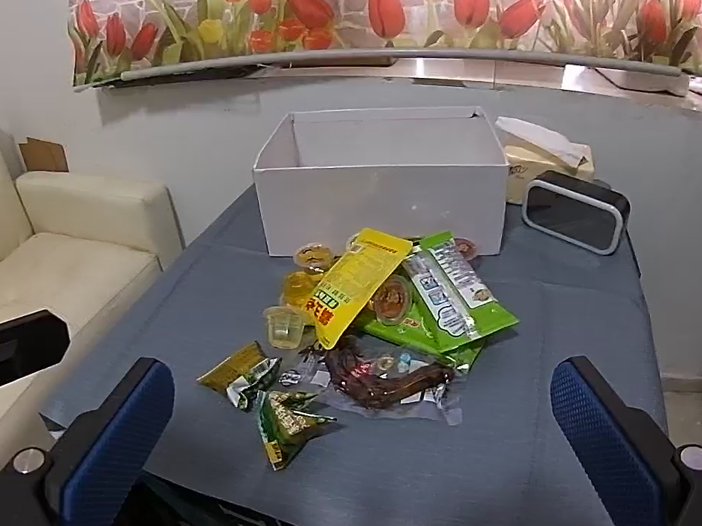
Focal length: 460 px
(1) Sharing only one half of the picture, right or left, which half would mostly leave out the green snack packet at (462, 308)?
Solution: left
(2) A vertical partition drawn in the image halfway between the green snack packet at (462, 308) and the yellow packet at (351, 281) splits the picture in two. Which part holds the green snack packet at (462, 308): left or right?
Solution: right
